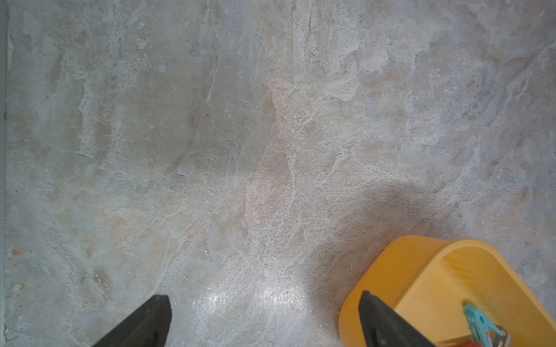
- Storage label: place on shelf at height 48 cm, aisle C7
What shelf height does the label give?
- 48 cm
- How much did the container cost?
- The photo can't tell me that.
- I'd like the distance from the camera to the box at 394,264.
- Around 196 mm
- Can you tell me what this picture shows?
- It looks down on a mottled grey surface, with a yellow-orange container holding something colourful in the lower right corner and two dark gripper tips along the bottom edge.
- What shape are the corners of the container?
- Rounded.
- Checking: how far is pixel 245,76 from my camera right now?
- Around 201 mm
